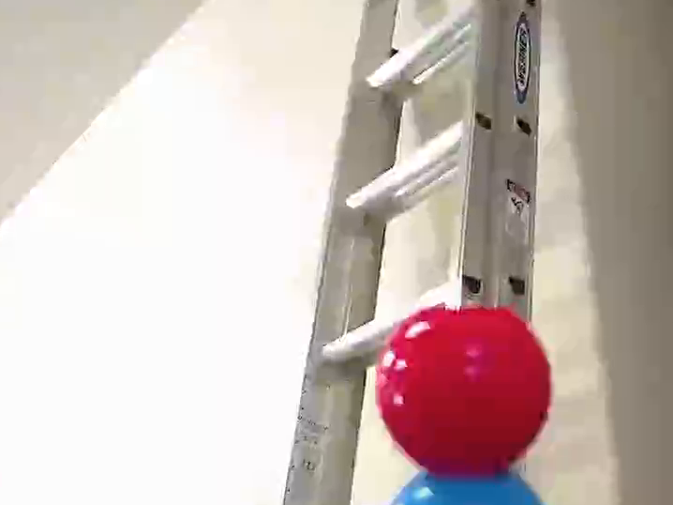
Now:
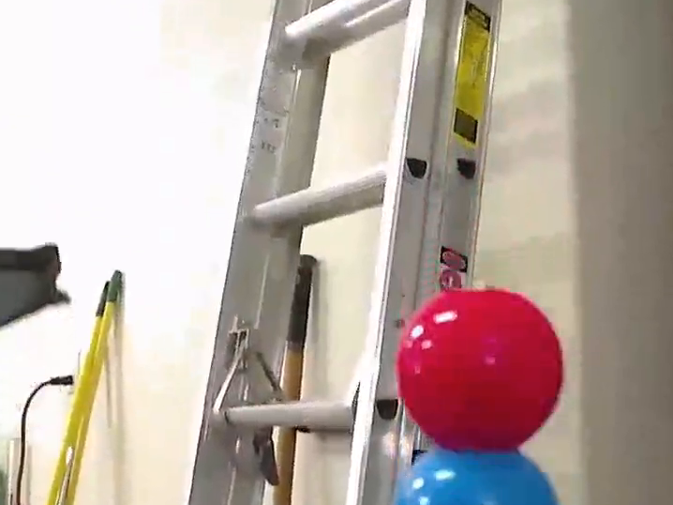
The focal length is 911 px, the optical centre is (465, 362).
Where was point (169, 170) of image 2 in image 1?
[209, 474]
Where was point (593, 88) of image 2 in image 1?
[626, 390]
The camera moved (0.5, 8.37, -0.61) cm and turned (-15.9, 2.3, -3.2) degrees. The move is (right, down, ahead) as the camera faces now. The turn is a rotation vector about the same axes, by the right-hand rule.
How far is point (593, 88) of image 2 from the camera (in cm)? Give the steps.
Same point in image 1: (626, 390)
Lens distortion: small
Corrected for the turn = (626, 390) rotated by (15.9, -2.3, 3.2) degrees = (598, 142)
Shift in y = 142 - 88 = 54 px
Pixels from centre = 142 - 362 = -220 px
Depth = (focal length · move down - pixels from centre · move ahead) / shift = (911 · 8.37 - (-220) · (-0.61)) / 54 = (7625.07 - 134.2) / 54 = 7490.87 / 54 = 138.7 cm
